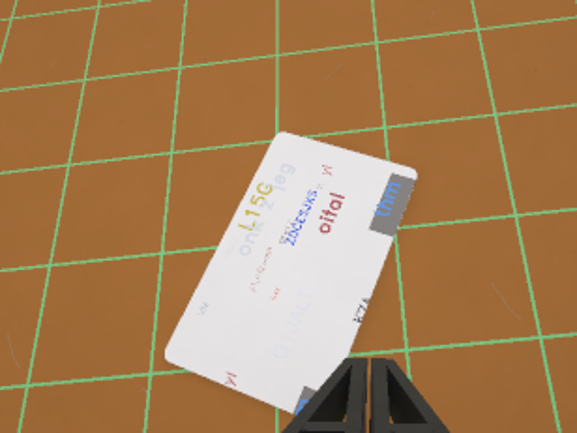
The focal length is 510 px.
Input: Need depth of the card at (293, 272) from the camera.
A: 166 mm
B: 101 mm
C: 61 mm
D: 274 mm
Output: A
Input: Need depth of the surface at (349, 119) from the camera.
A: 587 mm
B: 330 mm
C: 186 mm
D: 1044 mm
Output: C
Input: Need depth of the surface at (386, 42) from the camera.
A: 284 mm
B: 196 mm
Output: B
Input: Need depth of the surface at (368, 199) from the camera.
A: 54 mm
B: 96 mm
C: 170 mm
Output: C
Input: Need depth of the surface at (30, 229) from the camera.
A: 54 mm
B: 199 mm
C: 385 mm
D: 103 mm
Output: B
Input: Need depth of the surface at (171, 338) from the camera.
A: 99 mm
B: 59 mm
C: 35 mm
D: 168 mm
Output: D
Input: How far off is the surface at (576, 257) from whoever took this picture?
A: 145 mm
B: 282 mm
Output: A
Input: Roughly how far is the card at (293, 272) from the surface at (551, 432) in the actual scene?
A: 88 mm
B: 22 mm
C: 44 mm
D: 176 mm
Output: A
